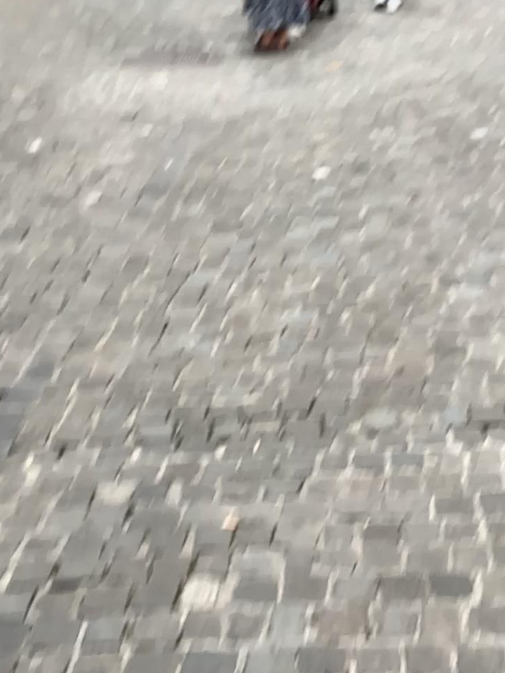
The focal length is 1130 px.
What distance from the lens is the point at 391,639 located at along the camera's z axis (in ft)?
6.88

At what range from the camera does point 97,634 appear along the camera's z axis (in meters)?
2.21

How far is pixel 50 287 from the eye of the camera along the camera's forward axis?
158 inches

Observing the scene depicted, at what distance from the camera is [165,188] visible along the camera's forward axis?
479 centimetres

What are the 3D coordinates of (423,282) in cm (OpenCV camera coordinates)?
(58, -18, 377)

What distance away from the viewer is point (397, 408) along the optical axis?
295 centimetres

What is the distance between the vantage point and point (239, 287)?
3.89 meters

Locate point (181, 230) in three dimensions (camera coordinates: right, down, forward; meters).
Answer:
(-0.27, -0.41, 4.36)

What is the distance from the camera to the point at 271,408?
304 centimetres

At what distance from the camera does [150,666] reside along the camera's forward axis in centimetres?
210

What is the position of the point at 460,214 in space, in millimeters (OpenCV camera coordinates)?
(818, -482, 4383)

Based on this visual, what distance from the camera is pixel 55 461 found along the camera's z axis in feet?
9.50
